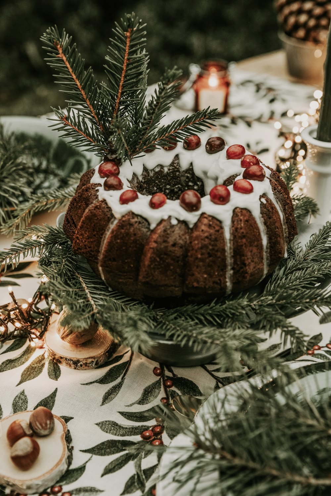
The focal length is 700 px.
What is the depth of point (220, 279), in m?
0.69
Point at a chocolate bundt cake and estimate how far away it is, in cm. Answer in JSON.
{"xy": [182, 221], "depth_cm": 68.9}
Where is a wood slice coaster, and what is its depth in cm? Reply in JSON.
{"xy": [78, 351], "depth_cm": 72.9}
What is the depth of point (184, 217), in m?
0.69
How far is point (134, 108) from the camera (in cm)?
73.0
